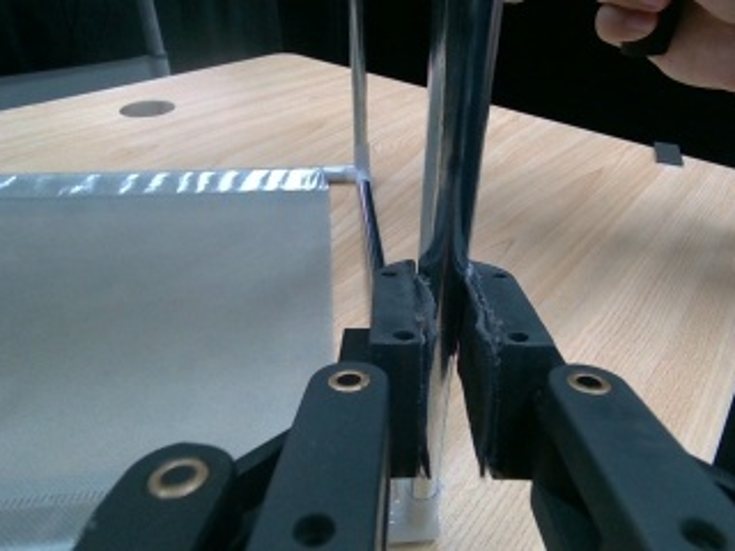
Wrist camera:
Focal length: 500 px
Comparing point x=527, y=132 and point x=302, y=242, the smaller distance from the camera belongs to point x=302, y=242.
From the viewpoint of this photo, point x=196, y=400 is 8.2 inches away.
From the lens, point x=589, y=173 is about 15.4 inches away.
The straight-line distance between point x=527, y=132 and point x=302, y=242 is 10.6 inches.
